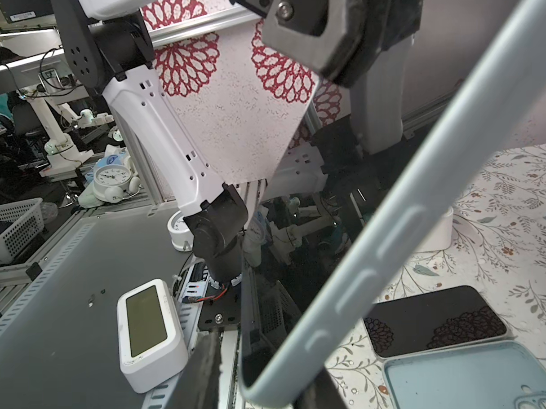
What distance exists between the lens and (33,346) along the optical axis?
1.611 ft

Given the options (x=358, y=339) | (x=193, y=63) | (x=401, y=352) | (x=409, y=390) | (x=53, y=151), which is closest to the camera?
(x=409, y=390)

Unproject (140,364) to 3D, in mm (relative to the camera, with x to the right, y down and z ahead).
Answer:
(-162, 180, 371)

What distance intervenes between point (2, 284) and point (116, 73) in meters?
0.61

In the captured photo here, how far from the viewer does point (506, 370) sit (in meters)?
0.34

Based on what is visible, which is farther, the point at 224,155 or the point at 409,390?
the point at 224,155

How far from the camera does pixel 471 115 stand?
4.9cm

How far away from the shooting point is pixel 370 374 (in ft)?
1.19

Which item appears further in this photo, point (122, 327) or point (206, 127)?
point (206, 127)

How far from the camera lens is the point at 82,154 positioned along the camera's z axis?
1211mm

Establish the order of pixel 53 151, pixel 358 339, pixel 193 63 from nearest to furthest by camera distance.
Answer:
1. pixel 358 339
2. pixel 193 63
3. pixel 53 151

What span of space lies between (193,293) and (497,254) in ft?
1.54

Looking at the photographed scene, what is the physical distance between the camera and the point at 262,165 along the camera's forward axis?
2.559ft

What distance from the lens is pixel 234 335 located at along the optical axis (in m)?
0.43

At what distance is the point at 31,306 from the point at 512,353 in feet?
2.50

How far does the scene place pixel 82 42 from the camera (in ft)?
1.02

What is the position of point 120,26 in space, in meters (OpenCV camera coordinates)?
(-0.186, -0.203, 0.342)

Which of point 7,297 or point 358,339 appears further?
point 7,297

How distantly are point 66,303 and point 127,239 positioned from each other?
0.17 m

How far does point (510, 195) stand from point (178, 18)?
71.1 centimetres

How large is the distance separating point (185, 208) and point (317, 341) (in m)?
0.37

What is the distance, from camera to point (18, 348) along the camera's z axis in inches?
19.47

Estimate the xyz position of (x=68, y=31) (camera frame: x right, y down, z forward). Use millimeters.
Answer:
(-228, -180, 310)
